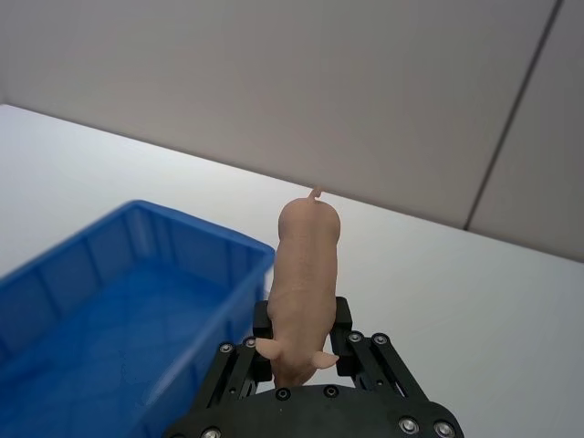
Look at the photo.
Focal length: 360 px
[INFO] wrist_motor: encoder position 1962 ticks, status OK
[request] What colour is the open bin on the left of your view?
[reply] Blue
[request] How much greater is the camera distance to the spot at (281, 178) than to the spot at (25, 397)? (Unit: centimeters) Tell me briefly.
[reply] Approximately 31.2 cm.
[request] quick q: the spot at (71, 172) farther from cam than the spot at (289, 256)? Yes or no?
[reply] Yes
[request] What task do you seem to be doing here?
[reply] Picking up or placing a toy animal
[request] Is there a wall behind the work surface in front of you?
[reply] Yes, there is a wall behind the work surface.
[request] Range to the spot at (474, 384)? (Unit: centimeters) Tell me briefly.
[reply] About 30.0 cm from the camera.
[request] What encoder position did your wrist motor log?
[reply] The wrist motor logged an encoder position of 1962 ticks.
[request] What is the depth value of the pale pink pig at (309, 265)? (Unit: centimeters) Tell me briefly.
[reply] Around 16.0 cm.
